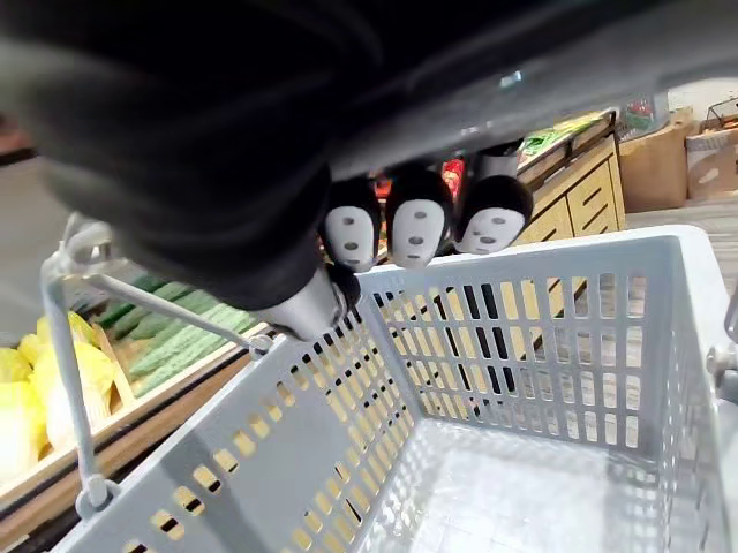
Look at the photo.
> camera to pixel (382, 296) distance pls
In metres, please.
0.328
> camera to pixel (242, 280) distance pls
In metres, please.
0.072
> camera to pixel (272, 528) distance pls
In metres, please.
0.255
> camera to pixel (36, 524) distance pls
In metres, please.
0.422
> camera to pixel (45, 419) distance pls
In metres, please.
0.486
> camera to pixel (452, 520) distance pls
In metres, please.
0.308
